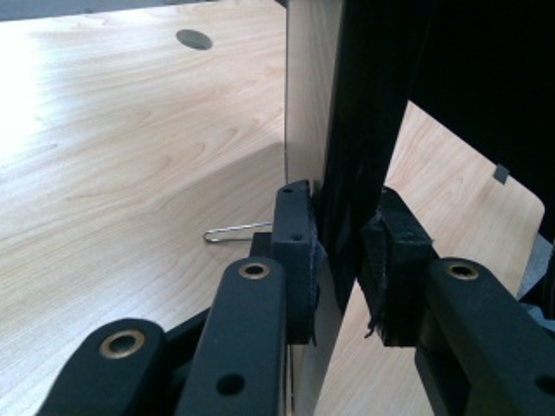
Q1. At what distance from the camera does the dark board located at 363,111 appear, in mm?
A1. approximately 72 mm

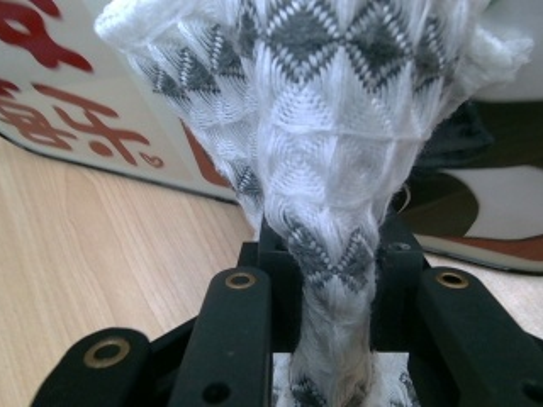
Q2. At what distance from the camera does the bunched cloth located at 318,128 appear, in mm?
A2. approximately 61 mm

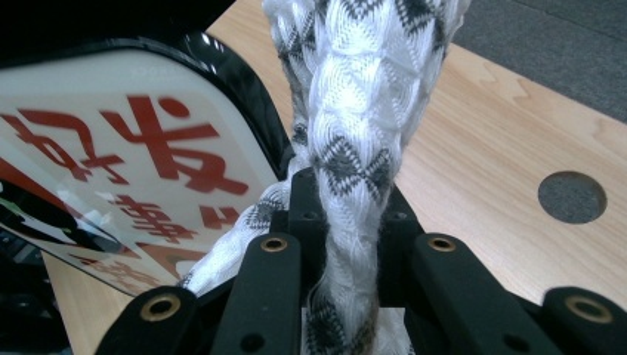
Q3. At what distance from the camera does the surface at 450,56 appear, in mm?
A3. approximately 375 mm

